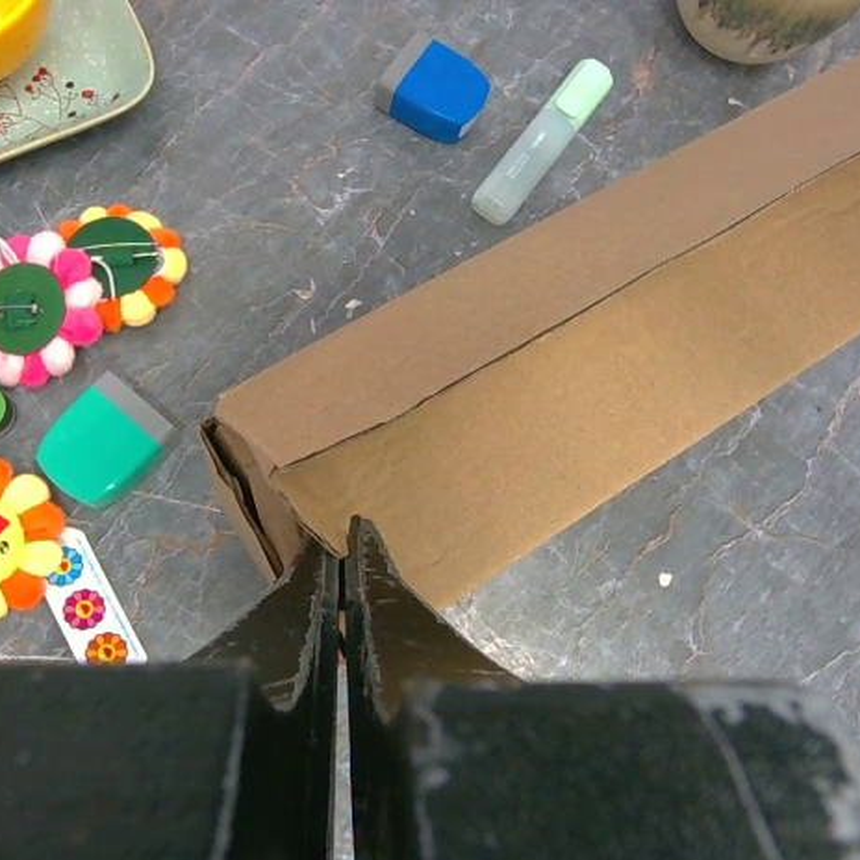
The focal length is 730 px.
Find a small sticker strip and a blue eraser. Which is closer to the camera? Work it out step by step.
Small sticker strip: at (80, 597), depth ~ 31.7 cm
Blue eraser: at (430, 88), depth ~ 38.0 cm
Comparison: 31.7 < 38.0
Closer to the camera: small sticker strip
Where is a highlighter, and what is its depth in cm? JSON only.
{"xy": [547, 138], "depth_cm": 38.7}
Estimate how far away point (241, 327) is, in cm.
35.8
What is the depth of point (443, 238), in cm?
38.2
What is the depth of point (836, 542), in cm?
36.3
